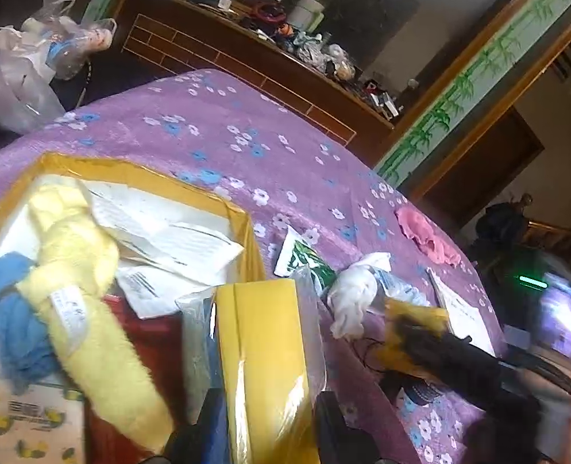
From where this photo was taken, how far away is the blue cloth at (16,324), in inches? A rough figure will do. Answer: 5 inches or so.
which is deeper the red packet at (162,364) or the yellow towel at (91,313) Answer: I'd go with the red packet.
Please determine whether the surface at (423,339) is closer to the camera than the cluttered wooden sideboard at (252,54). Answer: Yes.
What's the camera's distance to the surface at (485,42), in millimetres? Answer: Roughly 1083 millimetres from the viewpoint.
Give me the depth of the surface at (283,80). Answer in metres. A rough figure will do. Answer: Close to 1.22 metres.
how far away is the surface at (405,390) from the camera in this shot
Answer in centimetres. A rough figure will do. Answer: About 33 centimetres.
